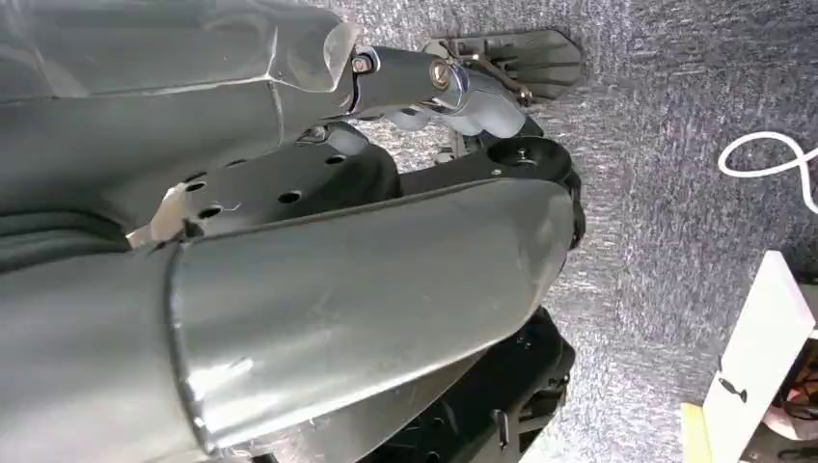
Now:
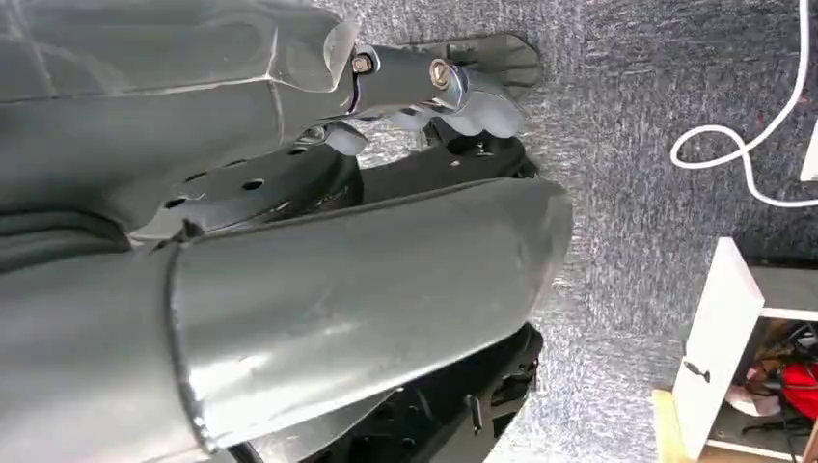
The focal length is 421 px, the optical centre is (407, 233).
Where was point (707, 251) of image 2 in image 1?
[751, 264]
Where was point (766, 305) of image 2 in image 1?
[816, 326]
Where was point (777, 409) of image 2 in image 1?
[816, 434]
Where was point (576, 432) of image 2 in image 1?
[596, 439]
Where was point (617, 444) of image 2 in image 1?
[640, 454]
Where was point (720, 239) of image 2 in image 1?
[766, 253]
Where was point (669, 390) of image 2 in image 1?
[699, 405]
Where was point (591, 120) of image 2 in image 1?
[634, 122]
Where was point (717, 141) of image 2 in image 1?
[771, 149]
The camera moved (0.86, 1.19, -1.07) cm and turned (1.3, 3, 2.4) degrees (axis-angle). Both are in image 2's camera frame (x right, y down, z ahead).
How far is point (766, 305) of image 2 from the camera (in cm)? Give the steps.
In image 1: (816, 326)
Lens distortion: small
Without the rotation = (816, 326) rotated by (-1.3, -3, -2.4) degrees = (780, 315)
Shift in x = 780 − 766 = 14 px
Pixels from centre = 780 − 407 = 373 px
Depth = (focal length × move right − pixels from centre × move ahead) ÷ shift = (421 × 0.86 − 373 × (-1.07)) ÷ 14 = (362.06 − (-399.11)) ÷ 14 = 761.17 ÷ 14 = 54.4 cm
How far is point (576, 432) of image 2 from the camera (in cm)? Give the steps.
In image 1: (596, 439)
Lens distortion: small
Without the rotation = (596, 439) rotated by (-1.3, -3, -2.4) degrees = (580, 439)
Shift in y = 439 − 432 = 7 px, too small to triangulate
Depth ≈ 102.0 cm
